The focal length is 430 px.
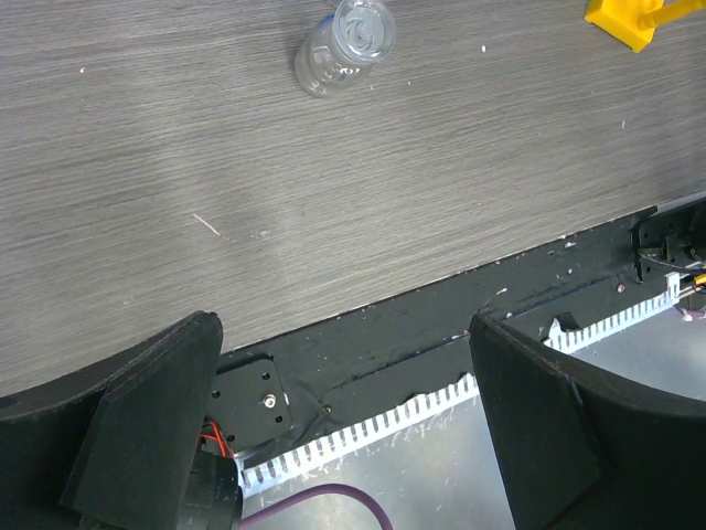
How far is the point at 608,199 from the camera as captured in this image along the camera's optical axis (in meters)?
0.457

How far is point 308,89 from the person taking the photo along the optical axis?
0.323 m

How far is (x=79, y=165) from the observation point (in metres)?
0.287

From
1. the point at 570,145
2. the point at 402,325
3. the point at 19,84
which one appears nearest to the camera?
the point at 19,84

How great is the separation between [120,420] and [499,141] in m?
0.390

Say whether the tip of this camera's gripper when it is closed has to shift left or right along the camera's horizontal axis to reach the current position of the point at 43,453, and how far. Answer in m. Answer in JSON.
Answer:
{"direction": "left", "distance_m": 0.042}

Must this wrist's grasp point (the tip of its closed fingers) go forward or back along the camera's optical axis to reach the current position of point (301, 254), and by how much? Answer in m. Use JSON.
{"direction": "forward", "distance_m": 0.201}

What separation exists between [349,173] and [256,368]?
0.174m

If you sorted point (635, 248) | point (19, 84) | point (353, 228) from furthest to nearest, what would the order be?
point (635, 248), point (353, 228), point (19, 84)

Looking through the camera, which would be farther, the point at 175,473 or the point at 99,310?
the point at 99,310

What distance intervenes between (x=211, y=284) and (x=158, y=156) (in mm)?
99

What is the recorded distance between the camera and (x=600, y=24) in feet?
1.353

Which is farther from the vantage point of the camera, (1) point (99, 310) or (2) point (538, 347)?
(1) point (99, 310)

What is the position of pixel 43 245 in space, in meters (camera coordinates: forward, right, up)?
(0.287, -0.208, 0.014)

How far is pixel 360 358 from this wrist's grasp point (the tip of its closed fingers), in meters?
0.241

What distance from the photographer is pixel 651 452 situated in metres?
0.061

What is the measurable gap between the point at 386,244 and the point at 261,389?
0.159m

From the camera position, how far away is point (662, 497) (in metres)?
0.062

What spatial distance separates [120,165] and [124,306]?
9.9 centimetres

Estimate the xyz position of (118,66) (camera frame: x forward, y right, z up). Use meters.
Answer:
(0.285, -0.157, 0.133)

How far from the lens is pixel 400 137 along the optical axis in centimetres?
36.3

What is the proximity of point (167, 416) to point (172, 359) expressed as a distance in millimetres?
14

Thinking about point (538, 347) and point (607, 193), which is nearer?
point (538, 347)

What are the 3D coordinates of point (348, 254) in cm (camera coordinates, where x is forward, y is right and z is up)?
(36.4, -0.5, 1.1)

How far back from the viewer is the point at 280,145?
330mm

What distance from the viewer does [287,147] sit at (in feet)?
1.090

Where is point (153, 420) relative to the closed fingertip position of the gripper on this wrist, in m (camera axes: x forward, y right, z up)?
(-0.051, -0.042, -0.017)
